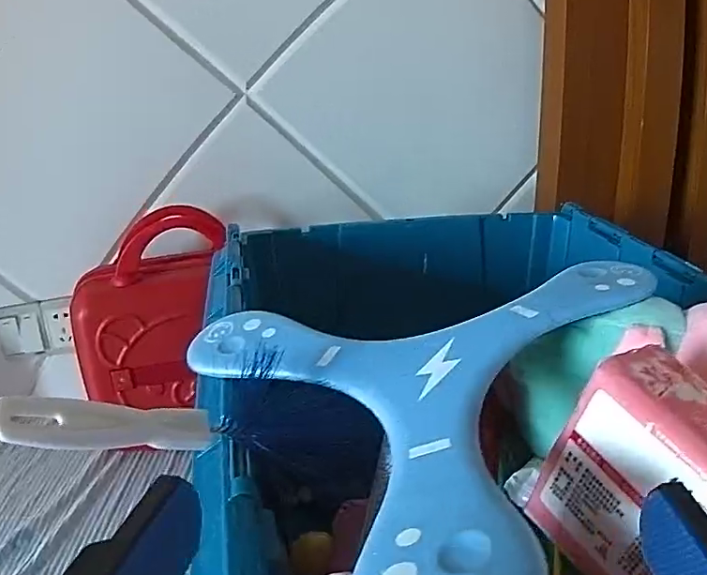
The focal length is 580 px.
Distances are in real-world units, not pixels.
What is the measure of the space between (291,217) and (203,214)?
0.15 m

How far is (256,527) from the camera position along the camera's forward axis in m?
0.20

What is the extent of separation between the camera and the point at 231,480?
223mm

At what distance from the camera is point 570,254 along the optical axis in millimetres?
628

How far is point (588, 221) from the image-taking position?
0.60 metres

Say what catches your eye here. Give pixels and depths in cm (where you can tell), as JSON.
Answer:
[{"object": "light blue three-armed boomerang", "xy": [428, 467]}, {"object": "pink tissue pack", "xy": [696, 479]}, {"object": "white-handled blue brush", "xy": [99, 425], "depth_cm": 19.7}, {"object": "blue crate", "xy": [418, 261], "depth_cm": 64.4}, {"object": "red toy case", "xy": [146, 317], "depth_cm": 64.5}]

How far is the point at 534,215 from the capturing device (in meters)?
0.66

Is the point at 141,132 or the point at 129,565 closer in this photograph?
the point at 129,565

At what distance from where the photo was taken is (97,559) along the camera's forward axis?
0.08 m

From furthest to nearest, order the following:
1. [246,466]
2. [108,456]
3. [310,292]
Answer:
1. [108,456]
2. [310,292]
3. [246,466]

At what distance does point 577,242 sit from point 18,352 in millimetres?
792

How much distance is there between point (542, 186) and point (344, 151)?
30.2 cm

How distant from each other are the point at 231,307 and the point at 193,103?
0.45m

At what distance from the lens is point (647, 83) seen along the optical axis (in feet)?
2.40

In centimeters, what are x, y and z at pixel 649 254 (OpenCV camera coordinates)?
(28.0, -3.4, 49.7)

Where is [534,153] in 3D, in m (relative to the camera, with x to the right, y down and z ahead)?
(0.293, -0.223, 0.897)

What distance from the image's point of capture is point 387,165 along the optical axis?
2.756ft

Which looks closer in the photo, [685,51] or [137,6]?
[137,6]
